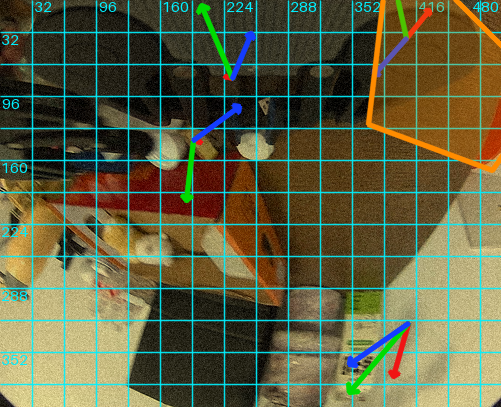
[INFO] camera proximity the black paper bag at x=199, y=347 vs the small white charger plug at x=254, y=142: The small white charger plug.
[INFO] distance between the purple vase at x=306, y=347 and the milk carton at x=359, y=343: 106 mm.
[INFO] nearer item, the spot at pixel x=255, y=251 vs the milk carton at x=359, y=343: The spot at pixel x=255, y=251.
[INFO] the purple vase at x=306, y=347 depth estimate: 334 mm.
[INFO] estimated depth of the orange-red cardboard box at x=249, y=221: 197 mm.
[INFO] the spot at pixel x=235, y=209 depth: 171 mm.
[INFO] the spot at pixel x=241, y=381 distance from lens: 325 mm.
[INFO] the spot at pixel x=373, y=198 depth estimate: 202 mm.
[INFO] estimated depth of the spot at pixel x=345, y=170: 186 mm.
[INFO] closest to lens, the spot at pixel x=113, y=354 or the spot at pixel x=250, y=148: The spot at pixel x=250, y=148.
